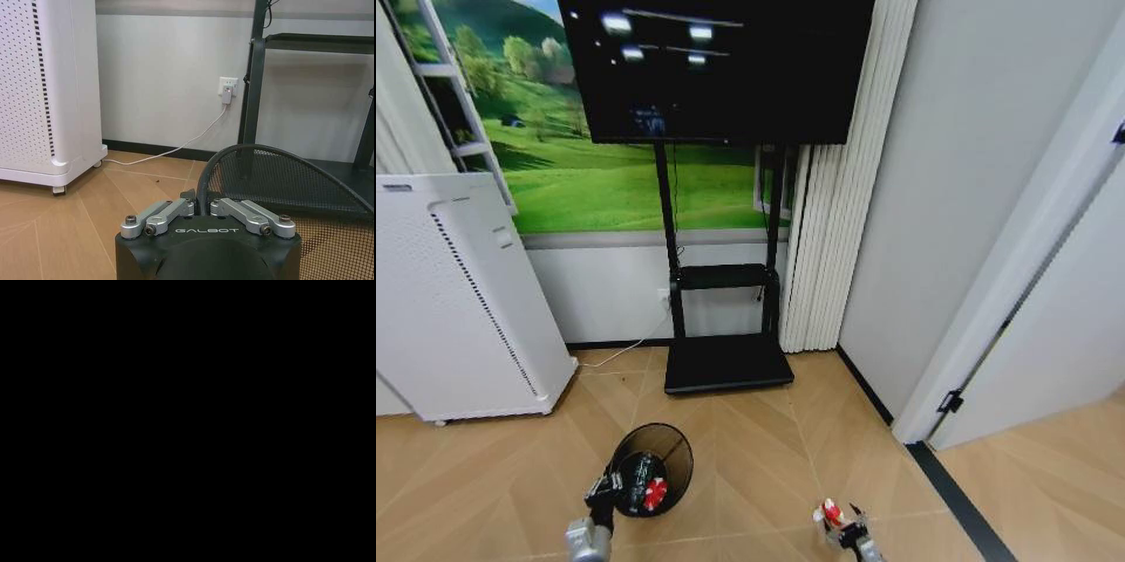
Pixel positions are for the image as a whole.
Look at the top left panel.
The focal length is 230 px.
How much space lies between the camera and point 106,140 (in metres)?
1.28

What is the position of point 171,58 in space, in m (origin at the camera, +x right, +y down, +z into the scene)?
(-0.072, -0.407, 1.097)

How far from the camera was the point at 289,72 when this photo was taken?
3.377 ft

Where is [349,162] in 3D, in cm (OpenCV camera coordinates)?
(76.4, 9.1, 106.6)

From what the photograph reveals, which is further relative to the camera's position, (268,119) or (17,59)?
(268,119)

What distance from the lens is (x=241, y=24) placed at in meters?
1.00

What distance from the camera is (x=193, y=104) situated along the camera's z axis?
1.14 meters

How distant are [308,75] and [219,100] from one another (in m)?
0.41

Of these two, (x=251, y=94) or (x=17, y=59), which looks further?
(x=251, y=94)

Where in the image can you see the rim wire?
[201,186]

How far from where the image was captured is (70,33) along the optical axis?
73.1 centimetres

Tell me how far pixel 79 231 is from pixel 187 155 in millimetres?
667

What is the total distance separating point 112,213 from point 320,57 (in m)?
1.05

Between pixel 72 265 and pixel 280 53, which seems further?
pixel 280 53

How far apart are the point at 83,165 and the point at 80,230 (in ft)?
0.95

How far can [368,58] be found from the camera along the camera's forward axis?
0.96 metres

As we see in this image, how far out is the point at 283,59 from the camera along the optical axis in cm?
101.8

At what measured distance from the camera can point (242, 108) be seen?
98.9cm
